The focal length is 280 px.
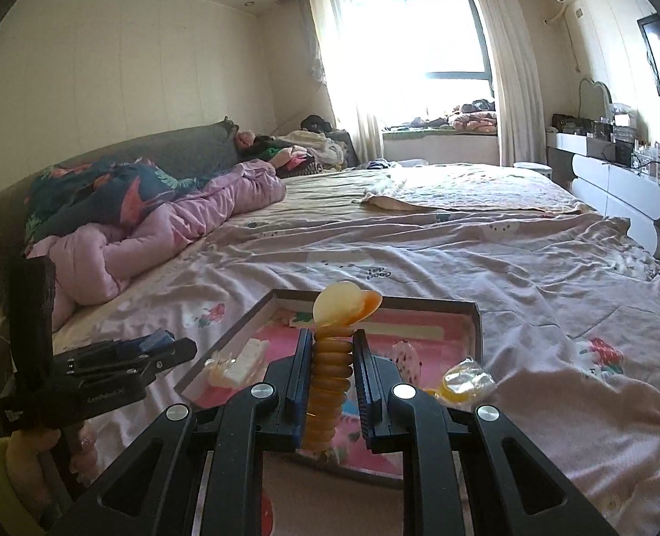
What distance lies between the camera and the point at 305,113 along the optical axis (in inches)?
106.09

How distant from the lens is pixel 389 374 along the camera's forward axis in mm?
89

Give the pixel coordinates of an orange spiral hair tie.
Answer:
(328, 379)

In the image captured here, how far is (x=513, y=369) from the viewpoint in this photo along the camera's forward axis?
22.4cm

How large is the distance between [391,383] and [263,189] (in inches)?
48.62

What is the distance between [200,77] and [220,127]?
22.98 inches

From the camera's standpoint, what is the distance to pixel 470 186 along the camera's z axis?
960 millimetres

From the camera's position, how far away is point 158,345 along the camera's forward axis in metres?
0.179

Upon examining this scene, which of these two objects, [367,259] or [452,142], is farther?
[452,142]

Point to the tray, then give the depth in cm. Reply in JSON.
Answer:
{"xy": [425, 304], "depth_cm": 33.5}

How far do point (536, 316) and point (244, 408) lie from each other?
36.0 centimetres

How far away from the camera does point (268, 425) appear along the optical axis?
0.068m

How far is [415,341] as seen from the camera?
0.318 meters

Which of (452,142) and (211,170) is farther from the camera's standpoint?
(452,142)

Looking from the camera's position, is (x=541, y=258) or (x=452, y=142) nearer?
(x=541, y=258)

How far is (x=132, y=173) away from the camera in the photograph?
0.704 m

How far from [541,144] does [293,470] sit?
296.4cm

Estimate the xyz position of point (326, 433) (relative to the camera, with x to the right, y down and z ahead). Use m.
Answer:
(-0.002, 0.071, 0.104)

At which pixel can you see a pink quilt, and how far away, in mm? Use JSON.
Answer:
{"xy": [176, 217], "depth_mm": 843}

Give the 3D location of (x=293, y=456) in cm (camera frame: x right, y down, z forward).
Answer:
(-3.1, 15.6, 19.1)
